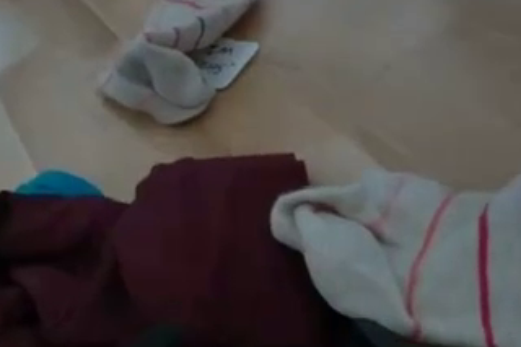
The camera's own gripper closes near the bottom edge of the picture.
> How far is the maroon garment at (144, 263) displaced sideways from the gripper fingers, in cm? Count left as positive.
+3.5
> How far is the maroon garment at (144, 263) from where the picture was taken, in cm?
18.9
